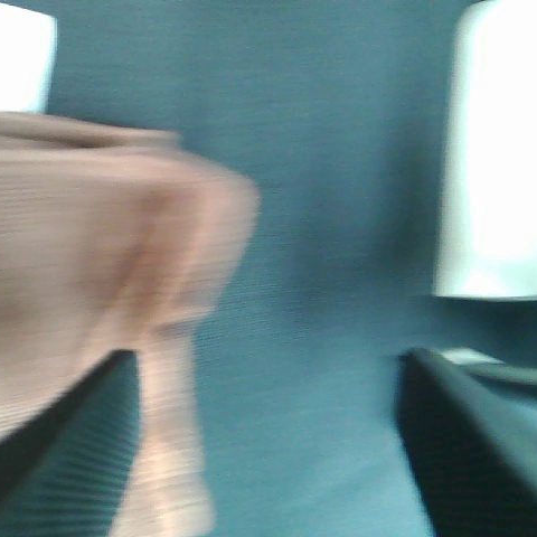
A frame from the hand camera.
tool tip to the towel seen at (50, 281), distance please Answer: 8.8cm.
